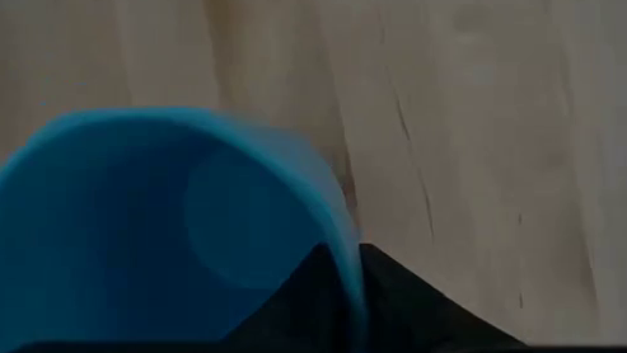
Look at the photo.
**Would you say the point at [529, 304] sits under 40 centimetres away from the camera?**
Yes

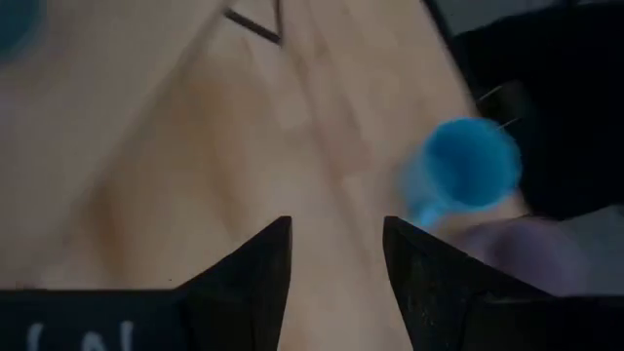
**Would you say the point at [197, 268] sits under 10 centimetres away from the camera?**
No

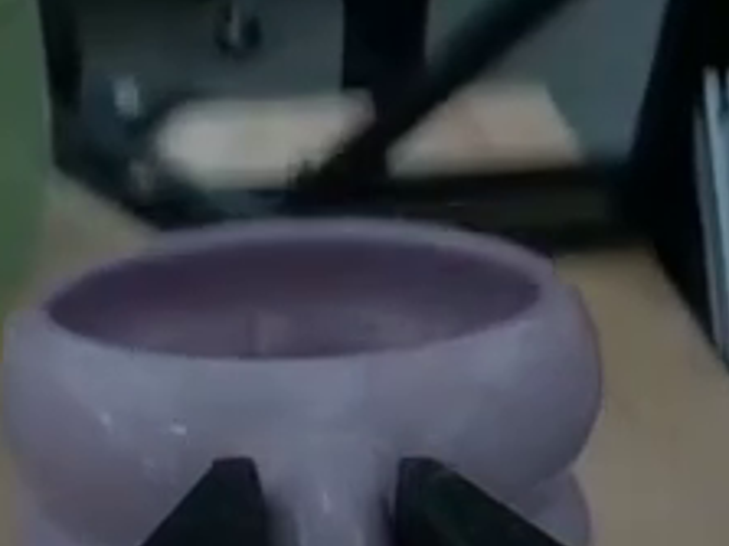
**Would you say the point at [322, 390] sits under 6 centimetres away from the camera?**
No

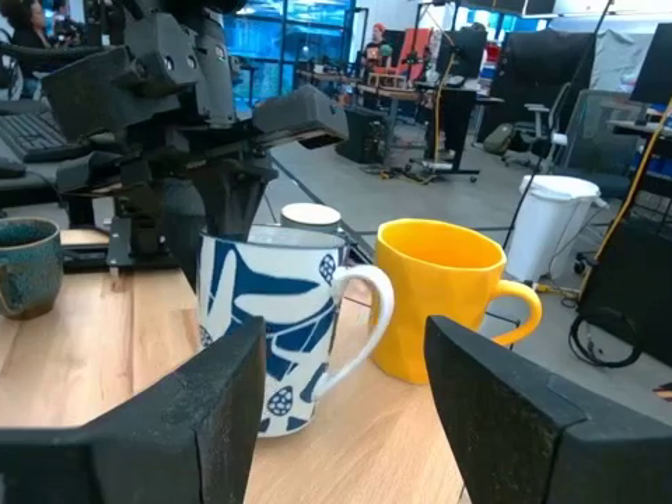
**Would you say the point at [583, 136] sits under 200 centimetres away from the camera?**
No

